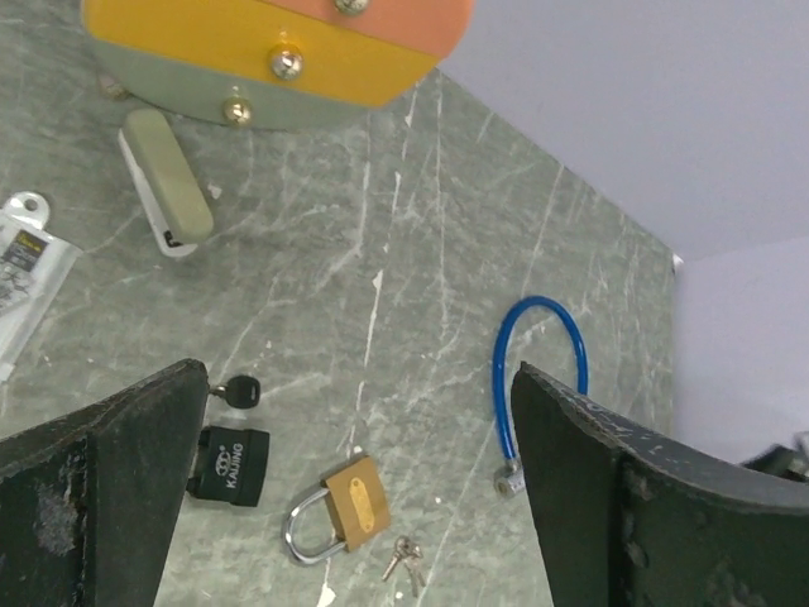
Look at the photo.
To bring the brass padlock at (352, 490) horizontally closer to the black padlock at (225, 479), is moving it leftward in the image the wrong way?
no

To centre the key at (240, 391) by extending the frame, which side should I extend, left or right?
left

After turning this image 90 degrees to the right, is the key at (240, 391) in the top or bottom half?
top

In a copy of this image mirrored top-to-bottom, is the brass padlock at (352, 490) to the left or right of the black padlock at (225, 479)?
right

